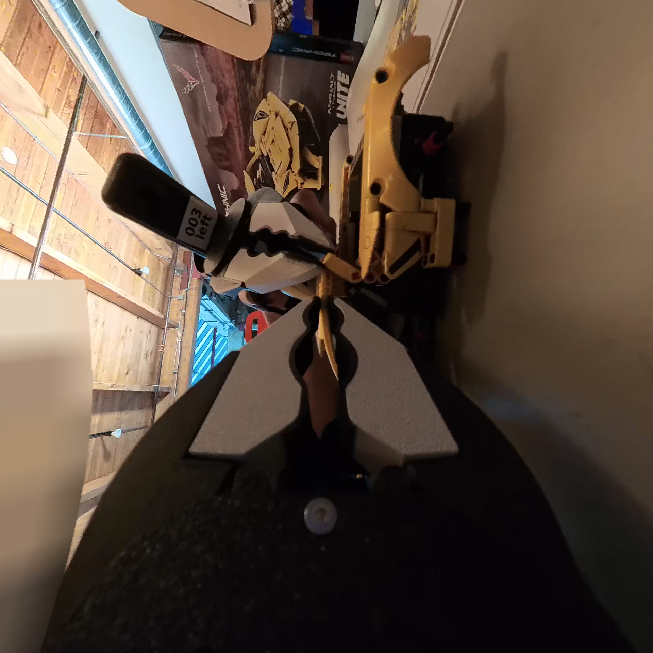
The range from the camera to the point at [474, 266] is 12.4cm.
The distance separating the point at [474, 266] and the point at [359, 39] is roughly 47.9cm.
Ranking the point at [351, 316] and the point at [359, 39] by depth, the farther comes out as the point at [359, 39].
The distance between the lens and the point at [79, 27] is 228.5cm.
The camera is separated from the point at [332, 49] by 36.7cm.
